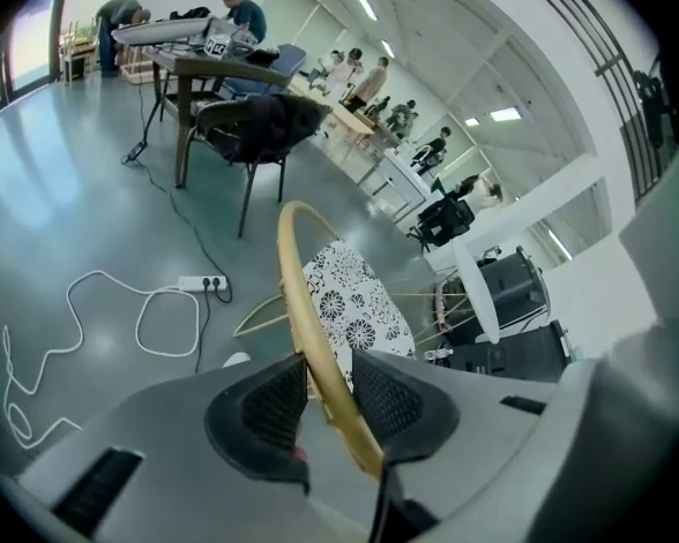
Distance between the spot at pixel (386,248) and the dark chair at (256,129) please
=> 4.9 ft
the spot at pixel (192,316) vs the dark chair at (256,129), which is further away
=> the spot at pixel (192,316)
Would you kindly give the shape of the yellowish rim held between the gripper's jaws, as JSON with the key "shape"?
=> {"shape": "curved"}
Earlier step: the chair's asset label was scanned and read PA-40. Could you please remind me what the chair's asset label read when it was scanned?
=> PA-40
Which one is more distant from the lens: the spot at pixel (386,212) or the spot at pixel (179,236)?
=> the spot at pixel (386,212)
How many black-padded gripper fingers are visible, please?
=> Two gripper fingers
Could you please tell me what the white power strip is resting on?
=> The white power strip is resting on the floor.
